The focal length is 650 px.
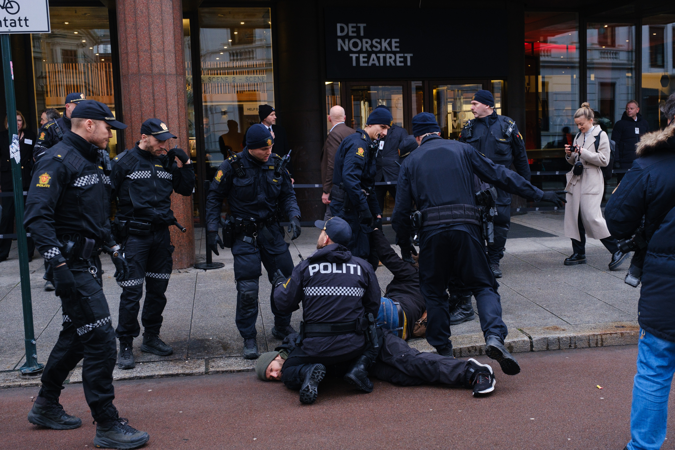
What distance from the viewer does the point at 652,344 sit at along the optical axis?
10.7 ft

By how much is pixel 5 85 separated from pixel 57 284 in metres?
2.00

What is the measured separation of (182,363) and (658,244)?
3.77m

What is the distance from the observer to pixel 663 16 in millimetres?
13539

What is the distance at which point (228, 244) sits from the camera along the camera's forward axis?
18.7 ft

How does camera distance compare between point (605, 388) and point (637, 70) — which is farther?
point (637, 70)

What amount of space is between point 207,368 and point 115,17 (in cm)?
848

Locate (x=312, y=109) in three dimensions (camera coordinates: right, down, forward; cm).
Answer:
(-45, -210, 1179)

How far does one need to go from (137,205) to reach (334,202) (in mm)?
2146

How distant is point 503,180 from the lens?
5172 millimetres

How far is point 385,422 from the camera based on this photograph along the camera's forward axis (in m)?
4.23

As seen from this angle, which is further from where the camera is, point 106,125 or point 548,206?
point 548,206

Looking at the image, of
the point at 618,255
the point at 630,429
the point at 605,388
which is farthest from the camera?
the point at 618,255

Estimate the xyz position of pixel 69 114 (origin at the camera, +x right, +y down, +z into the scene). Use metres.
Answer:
(-2.74, -1.13, 6.60)

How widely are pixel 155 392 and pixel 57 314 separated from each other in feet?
7.93

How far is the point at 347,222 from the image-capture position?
6.35 metres

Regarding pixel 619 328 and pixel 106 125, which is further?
pixel 619 328

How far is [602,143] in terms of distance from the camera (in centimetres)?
802

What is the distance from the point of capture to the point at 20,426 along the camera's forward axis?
4.33 m

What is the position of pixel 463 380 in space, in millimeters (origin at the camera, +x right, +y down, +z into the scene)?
(906, 1123, 4656)

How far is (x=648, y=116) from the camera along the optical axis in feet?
45.1

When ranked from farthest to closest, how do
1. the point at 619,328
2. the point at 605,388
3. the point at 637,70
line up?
the point at 637,70, the point at 619,328, the point at 605,388

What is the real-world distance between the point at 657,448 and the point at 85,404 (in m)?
3.74
